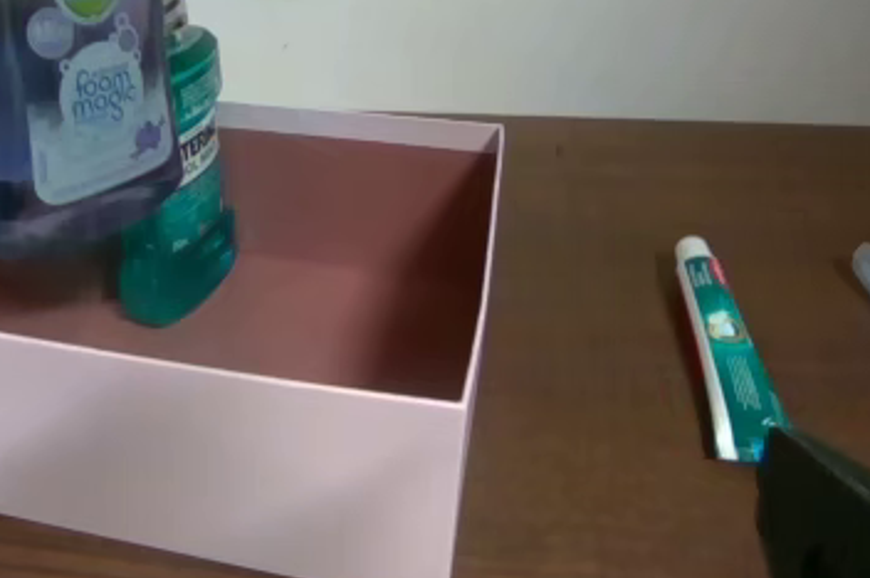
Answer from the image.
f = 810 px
Camera view: the box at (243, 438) left or right of the gripper? -> left
How far is the mouthwash bottle at (176, 263) displaced sideways from the gripper fingers, in mm? Roughly is fine. Positive means right. -> -76
Would the mouthwash bottle at (176, 263) remain out ahead of the end effector after it moves 350 millimetres forward? Reply YES or NO. -> NO
camera to the box distance pls
(in mm) Roughly is fine. -> 240
